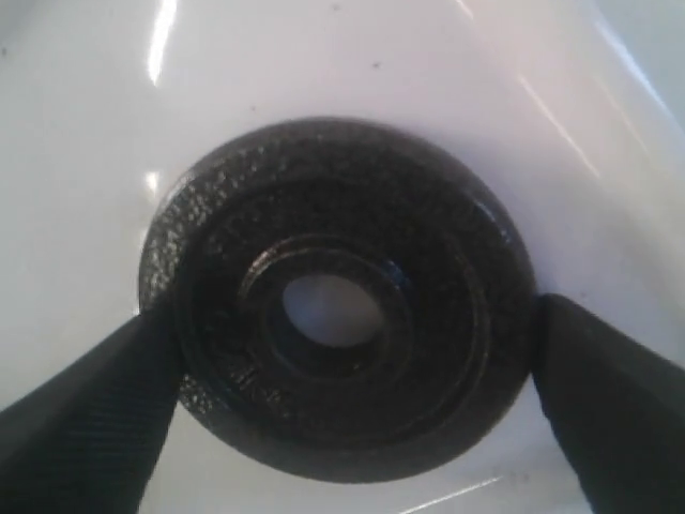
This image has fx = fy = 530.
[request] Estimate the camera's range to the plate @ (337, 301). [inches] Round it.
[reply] Somewhere near 5 inches.
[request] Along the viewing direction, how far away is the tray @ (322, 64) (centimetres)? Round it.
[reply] 12 centimetres, roughly.
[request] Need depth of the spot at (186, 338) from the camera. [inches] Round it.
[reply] Maybe 5 inches.
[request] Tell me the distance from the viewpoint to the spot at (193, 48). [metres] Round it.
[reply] The depth is 0.12 metres.
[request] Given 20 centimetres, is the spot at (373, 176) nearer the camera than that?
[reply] Yes
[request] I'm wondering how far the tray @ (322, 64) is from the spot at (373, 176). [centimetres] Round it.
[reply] Approximately 3 centimetres.
